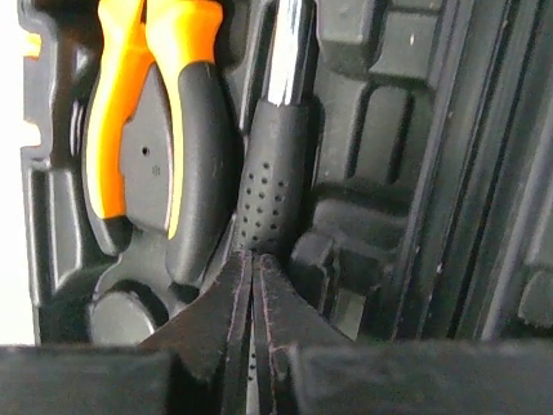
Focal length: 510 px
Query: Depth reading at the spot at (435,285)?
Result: 11.7cm
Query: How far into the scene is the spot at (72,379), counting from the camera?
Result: 3.2cm
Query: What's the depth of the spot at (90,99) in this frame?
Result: 17.0cm
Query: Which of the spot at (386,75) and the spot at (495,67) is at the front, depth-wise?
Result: the spot at (495,67)
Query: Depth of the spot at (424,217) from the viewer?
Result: 11.5cm
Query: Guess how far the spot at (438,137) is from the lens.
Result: 10.9cm
